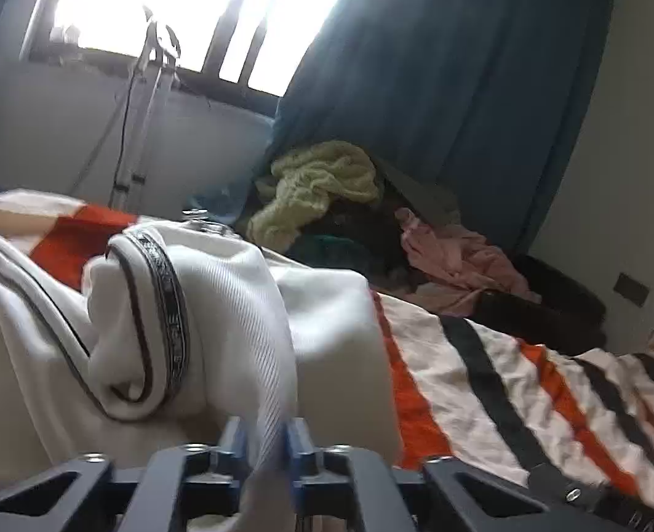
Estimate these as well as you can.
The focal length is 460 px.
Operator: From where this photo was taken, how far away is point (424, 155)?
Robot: Roughly 1930mm.
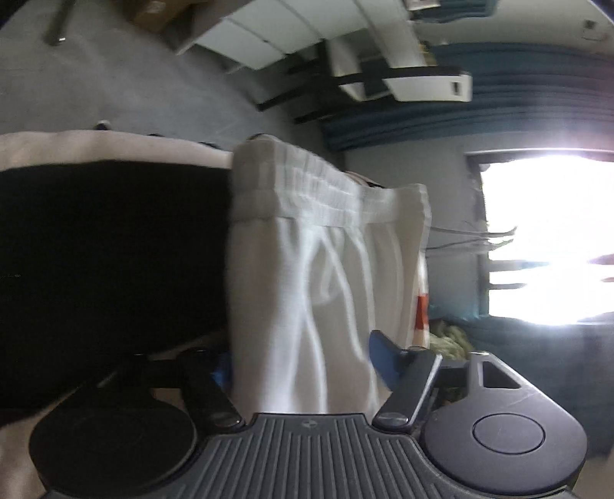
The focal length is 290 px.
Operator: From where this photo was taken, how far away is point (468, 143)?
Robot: Roughly 1646mm.
